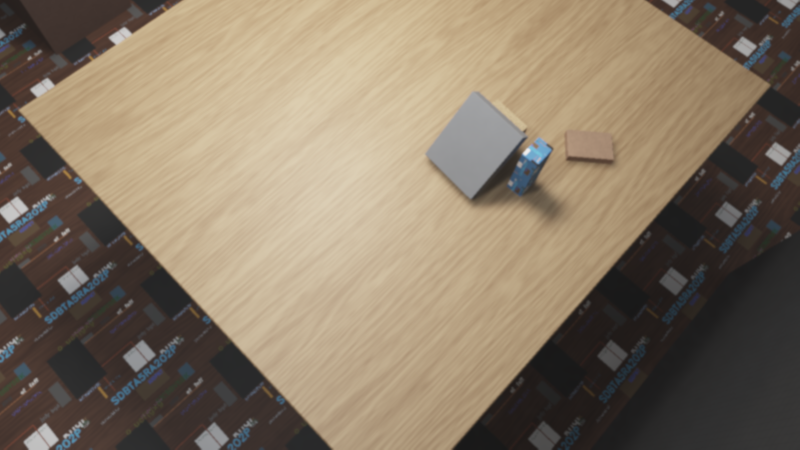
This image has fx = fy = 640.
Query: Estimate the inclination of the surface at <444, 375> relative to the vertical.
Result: 90 degrees.
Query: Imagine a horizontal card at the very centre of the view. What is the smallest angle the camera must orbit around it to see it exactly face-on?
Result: 24 degrees.
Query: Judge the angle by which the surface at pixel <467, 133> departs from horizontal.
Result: 48 degrees.
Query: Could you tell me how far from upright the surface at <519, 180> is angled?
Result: 0 degrees.
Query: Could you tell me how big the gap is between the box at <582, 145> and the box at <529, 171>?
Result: 78 mm.
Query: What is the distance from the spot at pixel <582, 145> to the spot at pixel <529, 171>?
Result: 184 mm.
